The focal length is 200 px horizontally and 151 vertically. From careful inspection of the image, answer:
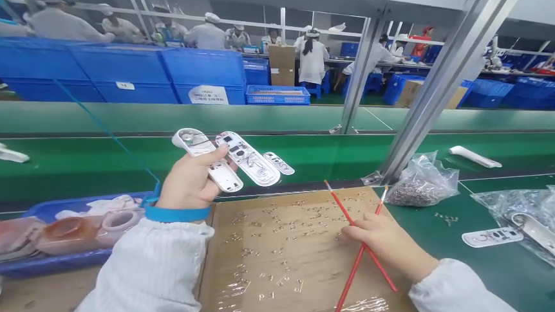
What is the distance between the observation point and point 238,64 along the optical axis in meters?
1.778

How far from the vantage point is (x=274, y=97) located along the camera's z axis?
1951 millimetres

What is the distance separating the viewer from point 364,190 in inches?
18.40

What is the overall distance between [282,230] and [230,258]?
0.324 ft

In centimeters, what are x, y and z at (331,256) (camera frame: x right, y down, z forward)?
(9.3, 23.1, 33.0)

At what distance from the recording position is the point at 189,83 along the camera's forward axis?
6.082ft

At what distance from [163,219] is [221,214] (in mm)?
196

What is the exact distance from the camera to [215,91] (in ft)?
6.176

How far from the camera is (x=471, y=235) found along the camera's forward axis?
13.21 inches

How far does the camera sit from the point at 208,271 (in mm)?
334

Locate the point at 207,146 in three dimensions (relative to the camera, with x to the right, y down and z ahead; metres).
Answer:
(-0.099, -0.019, 0.325)

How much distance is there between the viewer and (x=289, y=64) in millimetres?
2810

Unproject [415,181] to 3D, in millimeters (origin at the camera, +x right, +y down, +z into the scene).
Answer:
(305, 74, 388)

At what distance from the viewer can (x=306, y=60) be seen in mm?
3249
